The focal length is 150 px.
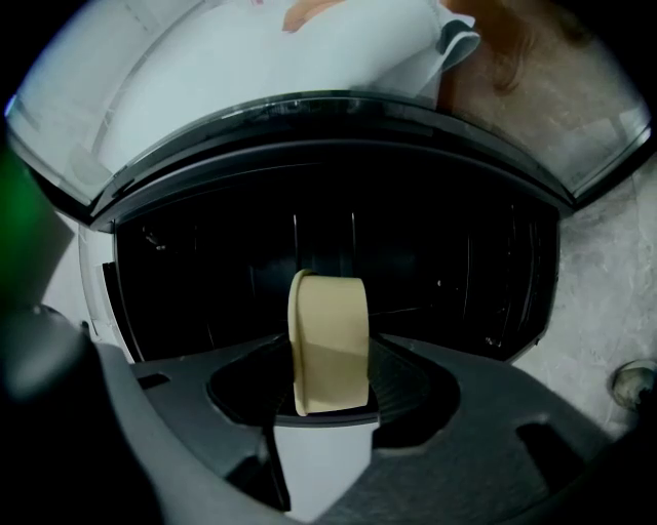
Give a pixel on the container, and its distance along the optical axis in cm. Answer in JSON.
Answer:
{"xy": [329, 337], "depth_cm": 8.7}

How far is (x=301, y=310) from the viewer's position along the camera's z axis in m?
0.091

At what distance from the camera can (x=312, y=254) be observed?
1.327 ft
